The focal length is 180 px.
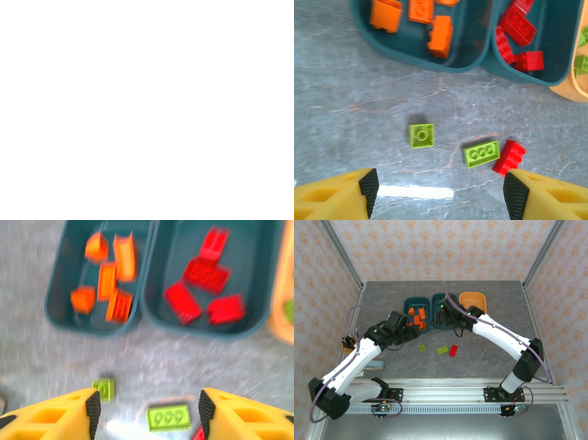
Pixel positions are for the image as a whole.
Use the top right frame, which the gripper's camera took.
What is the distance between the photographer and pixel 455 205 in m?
0.296

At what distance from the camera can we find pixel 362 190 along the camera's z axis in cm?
7.6

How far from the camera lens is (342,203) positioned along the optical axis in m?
0.061

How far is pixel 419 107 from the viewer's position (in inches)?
10.56

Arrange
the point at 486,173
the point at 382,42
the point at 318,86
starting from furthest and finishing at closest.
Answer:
the point at 486,173
the point at 382,42
the point at 318,86

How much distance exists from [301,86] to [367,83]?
0.074m

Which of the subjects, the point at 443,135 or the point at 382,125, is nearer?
the point at 382,125

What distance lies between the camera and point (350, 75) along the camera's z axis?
232mm

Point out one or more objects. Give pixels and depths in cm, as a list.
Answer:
- orange tub [577, 94]: 32.4 cm
- green square brick [421, 135]: 25.1 cm
- red brick [508, 157]: 31.3 cm
- green long brick [481, 154]: 30.5 cm
- tabletop [349, 119]: 23.3 cm

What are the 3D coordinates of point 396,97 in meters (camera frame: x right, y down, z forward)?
(-0.059, -0.019, 0.255)

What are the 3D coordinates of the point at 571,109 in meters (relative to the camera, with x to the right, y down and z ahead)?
(0.298, -0.003, 0.402)

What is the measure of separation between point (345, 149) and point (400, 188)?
0.315 ft

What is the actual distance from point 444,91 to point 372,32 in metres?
0.130

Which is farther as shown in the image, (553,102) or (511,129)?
(553,102)

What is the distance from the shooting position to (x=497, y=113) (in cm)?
32.3

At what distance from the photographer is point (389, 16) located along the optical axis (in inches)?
8.71

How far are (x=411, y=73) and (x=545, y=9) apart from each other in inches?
11.87

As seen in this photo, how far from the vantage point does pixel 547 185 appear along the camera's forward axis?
7.1cm
